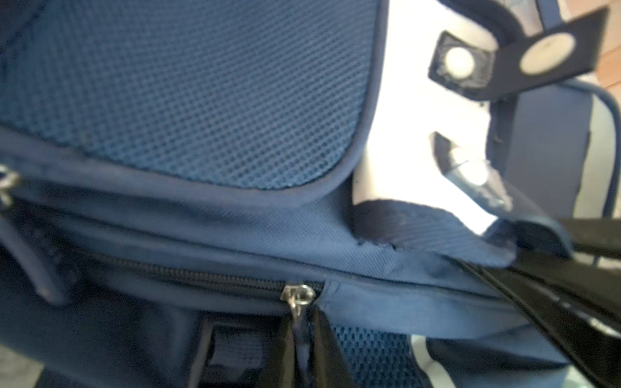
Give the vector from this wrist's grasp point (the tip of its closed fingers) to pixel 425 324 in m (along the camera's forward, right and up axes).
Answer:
(0.007, 0.057, -0.004)

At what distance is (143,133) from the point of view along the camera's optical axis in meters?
0.051

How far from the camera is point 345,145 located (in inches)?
2.47

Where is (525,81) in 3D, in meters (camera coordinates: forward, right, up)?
(0.080, 0.082, 0.041)

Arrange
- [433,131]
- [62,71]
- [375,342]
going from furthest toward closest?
[375,342] → [433,131] → [62,71]

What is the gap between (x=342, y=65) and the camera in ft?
0.215

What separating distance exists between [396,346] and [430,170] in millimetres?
82

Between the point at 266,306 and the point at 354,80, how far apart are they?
0.277ft

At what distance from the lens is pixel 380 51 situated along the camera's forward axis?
2.74 inches

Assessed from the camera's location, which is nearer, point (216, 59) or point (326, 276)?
point (216, 59)

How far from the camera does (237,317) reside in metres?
0.091

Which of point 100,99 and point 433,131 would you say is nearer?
point 100,99

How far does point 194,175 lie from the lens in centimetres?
5.2

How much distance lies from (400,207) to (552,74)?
0.072 meters

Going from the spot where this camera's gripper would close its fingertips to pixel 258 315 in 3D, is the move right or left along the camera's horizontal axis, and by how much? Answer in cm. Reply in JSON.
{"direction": "left", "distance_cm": 1.8}

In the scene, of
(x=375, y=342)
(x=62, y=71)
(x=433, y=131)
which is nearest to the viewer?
(x=62, y=71)

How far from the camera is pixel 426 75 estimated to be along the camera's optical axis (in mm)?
85

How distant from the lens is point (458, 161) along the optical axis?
72 mm

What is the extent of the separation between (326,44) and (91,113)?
62 mm

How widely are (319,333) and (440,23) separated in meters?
0.125

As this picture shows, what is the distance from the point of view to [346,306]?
92 millimetres

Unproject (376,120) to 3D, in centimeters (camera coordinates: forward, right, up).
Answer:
(7.2, 2.4, 2.4)

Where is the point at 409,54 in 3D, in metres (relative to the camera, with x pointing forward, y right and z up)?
(0.083, 0.040, 0.052)

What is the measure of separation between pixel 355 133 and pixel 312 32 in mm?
32

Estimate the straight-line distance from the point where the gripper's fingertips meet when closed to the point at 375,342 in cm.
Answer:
3.7

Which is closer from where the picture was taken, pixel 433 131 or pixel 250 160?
pixel 250 160
